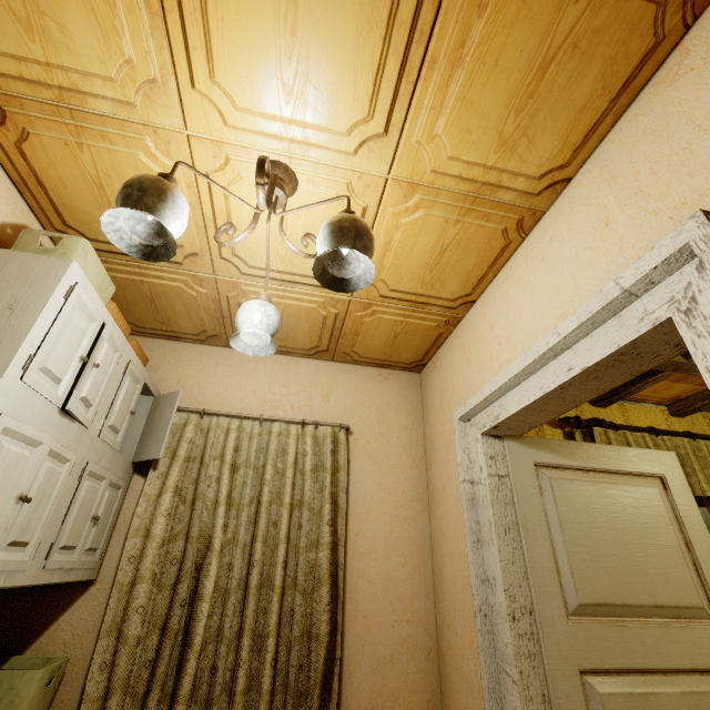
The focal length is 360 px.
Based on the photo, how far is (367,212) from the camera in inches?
67.0

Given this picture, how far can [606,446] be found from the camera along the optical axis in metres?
2.04

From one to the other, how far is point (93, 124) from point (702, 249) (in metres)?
2.09

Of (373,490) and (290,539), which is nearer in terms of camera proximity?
(290,539)

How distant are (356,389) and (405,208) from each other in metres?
1.56

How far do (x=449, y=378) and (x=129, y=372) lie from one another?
1.99m

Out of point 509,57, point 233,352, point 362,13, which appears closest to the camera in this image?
point 362,13

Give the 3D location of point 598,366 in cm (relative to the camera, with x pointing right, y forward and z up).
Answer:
(88, 129, -4)

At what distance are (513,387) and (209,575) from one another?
1892 mm

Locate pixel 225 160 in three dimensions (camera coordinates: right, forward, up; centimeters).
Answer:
(-55, 151, 83)

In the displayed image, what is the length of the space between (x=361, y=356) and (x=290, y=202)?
1450 millimetres

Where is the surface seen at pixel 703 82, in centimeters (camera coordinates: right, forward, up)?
(101, 103, 79)

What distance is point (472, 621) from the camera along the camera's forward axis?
181cm

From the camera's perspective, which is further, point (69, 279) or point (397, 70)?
point (69, 279)

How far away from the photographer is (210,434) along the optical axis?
240cm

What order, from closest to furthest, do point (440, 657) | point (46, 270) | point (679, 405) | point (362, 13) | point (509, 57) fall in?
point (362, 13), point (509, 57), point (46, 270), point (440, 657), point (679, 405)

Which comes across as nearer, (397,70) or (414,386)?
(397,70)

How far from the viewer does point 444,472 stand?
7.73 ft

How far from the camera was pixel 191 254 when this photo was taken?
198 centimetres

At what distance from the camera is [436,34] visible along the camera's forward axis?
1.13 meters

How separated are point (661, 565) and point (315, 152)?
254 centimetres

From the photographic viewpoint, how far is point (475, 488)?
1936 millimetres

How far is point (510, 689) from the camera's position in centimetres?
146
